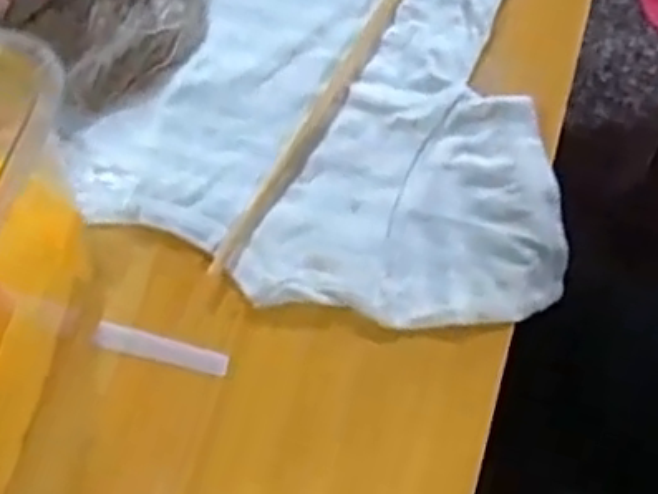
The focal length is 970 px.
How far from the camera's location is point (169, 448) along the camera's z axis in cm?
40.3

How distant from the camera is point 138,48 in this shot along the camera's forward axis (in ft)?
1.495

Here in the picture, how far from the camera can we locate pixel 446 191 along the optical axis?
0.430 meters

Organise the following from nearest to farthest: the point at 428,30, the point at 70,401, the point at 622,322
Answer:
the point at 70,401, the point at 428,30, the point at 622,322

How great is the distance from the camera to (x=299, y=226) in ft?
1.421

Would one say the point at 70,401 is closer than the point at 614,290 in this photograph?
Yes

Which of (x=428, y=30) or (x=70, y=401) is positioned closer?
(x=70, y=401)

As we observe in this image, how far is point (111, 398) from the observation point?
1.349 ft

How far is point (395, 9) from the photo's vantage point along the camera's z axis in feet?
1.537

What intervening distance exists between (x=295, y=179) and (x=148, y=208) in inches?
2.63

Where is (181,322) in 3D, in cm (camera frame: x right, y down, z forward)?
(-6.3, 3.2, 42.0)

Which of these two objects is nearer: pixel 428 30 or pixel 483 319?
pixel 483 319

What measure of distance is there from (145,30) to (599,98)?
67.3 cm

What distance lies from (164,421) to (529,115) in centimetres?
20.9

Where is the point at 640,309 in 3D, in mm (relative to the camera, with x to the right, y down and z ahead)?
(192, 38, 589)

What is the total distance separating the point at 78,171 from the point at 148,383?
0.331 feet

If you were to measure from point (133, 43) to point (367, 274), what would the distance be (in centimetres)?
15.5

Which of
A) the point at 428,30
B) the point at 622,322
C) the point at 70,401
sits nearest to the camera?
the point at 70,401

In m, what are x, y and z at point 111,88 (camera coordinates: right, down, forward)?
(-0.100, -0.073, 0.454)

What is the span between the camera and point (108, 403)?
16.17 inches

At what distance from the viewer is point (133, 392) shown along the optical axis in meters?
0.412

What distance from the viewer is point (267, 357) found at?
413 mm

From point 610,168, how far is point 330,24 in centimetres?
47.5
